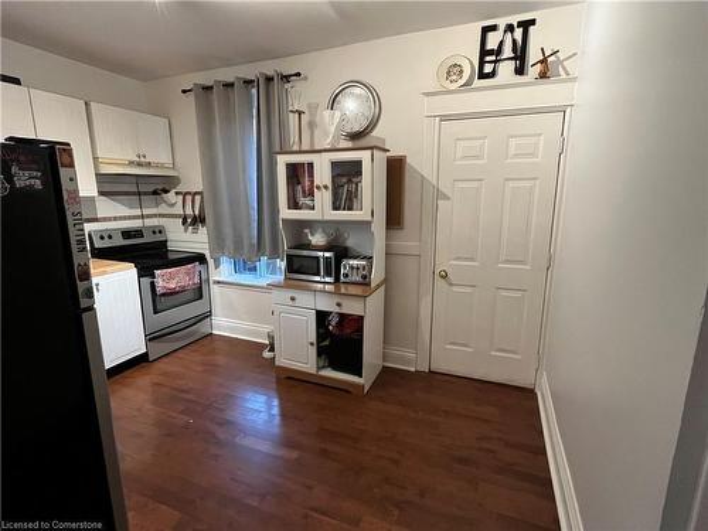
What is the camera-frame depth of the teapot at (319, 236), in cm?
279.0
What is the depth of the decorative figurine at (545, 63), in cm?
218.1
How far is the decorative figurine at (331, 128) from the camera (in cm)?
252.9
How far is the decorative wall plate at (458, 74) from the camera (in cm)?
236.9
